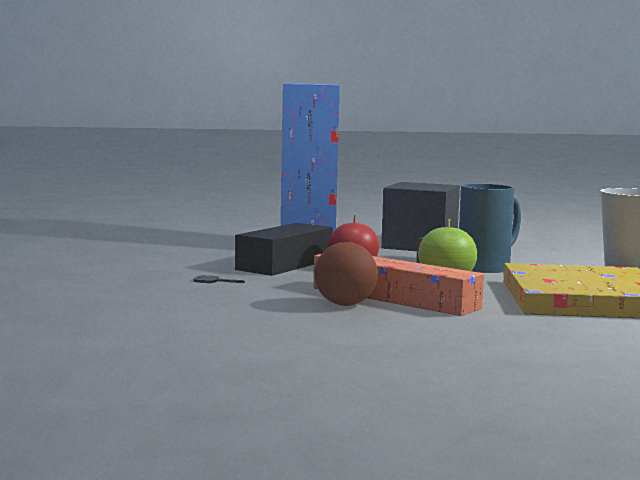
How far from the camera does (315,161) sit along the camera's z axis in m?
1.289

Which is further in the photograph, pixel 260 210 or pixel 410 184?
pixel 260 210

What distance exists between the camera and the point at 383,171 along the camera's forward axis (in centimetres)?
254.9

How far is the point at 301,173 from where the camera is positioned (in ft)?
4.238

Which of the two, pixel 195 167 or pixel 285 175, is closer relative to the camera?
pixel 285 175

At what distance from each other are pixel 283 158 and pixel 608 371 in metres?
0.605

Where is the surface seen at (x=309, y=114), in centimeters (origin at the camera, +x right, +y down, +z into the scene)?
(-1.4, -16.6, 127.9)

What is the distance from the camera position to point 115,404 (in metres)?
0.694

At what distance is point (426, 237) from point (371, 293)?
0.444ft

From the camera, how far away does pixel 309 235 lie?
3.999ft

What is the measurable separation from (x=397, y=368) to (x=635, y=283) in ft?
1.251

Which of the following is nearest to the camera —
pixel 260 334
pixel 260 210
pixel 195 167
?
pixel 260 334

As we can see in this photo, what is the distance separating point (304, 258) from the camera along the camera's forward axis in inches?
47.84

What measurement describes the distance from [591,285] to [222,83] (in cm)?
356.3

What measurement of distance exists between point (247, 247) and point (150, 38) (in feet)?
11.042

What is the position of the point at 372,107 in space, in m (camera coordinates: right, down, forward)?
(0.249, -0.629, 4.584)

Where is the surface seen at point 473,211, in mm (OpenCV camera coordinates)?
(192, -36, 1205)

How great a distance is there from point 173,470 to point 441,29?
165.97 inches

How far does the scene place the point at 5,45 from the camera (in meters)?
4.232

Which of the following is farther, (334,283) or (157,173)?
(157,173)

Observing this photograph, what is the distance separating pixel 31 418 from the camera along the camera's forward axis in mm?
662

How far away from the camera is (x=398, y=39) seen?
14.940 feet

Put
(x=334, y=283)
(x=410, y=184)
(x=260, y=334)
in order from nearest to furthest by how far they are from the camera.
(x=260, y=334)
(x=334, y=283)
(x=410, y=184)
